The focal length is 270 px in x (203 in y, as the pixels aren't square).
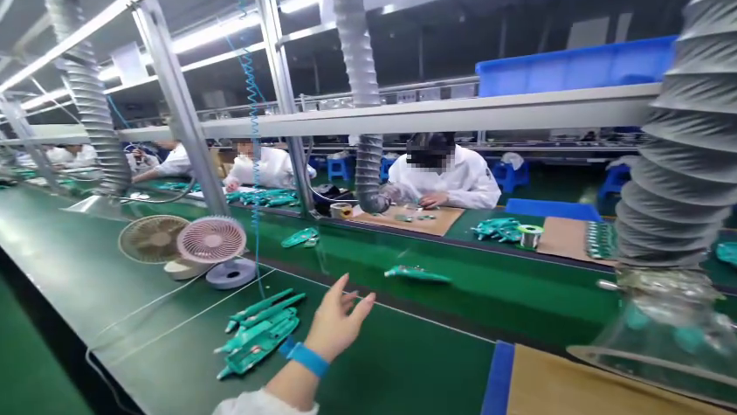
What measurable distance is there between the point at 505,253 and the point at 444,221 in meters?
0.283

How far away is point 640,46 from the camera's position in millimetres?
338

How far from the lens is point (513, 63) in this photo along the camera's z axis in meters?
0.390

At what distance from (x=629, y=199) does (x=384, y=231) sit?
703 mm

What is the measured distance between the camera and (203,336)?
54.7cm

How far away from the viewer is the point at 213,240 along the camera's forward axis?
2.015ft

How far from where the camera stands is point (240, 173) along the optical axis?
1.914 meters

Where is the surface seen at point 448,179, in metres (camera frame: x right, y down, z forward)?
(0.365, -0.168, 1.227)

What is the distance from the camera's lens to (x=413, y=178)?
1287 millimetres

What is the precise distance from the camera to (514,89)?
0.411 m

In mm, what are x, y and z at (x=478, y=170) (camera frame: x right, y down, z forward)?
(489, -218, 1197)

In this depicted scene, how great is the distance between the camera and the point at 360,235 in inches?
40.45

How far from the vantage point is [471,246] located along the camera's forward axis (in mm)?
813

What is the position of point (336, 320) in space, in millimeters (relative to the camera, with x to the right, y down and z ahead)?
(-42, 195, 363)
